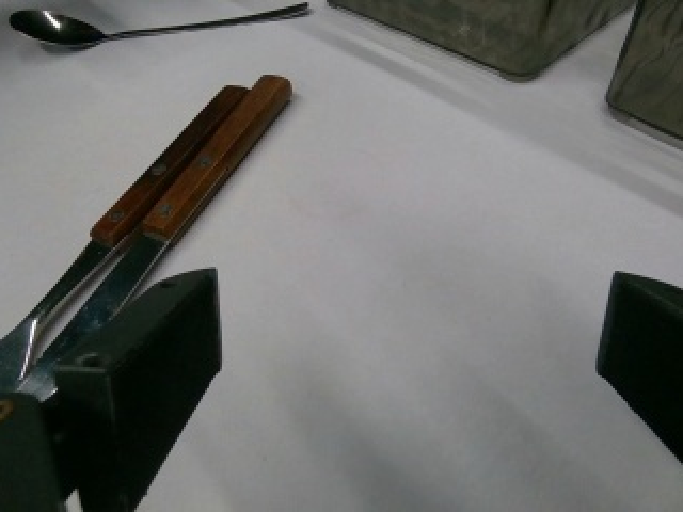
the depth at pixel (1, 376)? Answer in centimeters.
around 15.1 cm

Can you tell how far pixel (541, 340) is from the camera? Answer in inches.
around 5.2 in

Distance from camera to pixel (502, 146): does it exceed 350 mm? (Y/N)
N

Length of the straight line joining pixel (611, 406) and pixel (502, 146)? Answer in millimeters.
around 106 mm

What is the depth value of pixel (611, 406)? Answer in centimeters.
around 11.7 cm

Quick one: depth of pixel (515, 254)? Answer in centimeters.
around 15.0 cm

